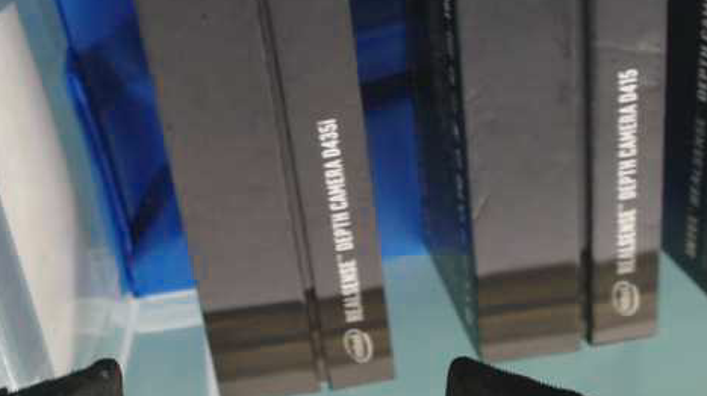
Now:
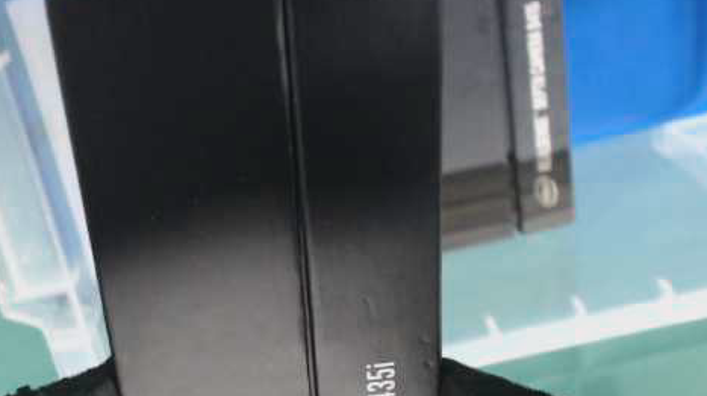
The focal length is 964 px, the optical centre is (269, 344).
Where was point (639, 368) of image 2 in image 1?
out of view
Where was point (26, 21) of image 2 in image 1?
out of view
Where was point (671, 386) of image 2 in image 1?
out of view
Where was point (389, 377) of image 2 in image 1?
out of view
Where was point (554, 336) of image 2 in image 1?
out of view
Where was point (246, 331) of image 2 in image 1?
out of view
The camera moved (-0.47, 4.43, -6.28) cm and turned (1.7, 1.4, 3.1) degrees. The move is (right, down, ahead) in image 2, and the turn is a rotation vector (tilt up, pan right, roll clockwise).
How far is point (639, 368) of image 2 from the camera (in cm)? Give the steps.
Match in image 1: out of view, so can't triangulate
Estimated depth ≈ 51.6 cm
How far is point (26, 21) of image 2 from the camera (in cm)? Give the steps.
Match in image 1: out of view, so can't triangulate
Estimated depth ≈ 30.1 cm
